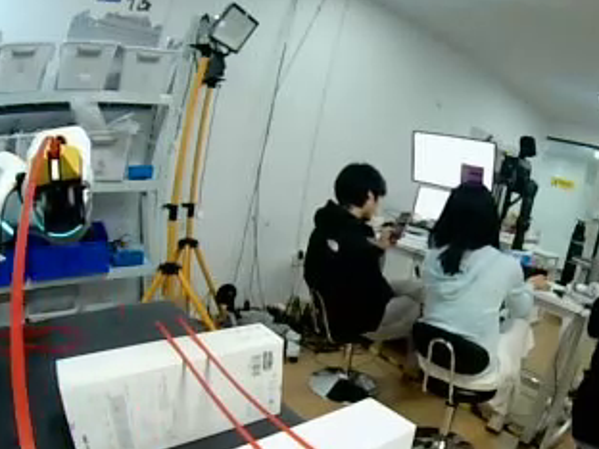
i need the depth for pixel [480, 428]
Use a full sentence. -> Along the camera's viewing axis, pixel [480, 428] is 1.69m out.
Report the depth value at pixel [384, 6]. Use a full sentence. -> From the viewpoint of this photo, pixel [384, 6] is 3.17m away.
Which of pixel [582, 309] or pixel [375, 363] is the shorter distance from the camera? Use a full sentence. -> Comparing pixel [582, 309] and pixel [375, 363], the smaller distance from the camera belongs to pixel [582, 309].
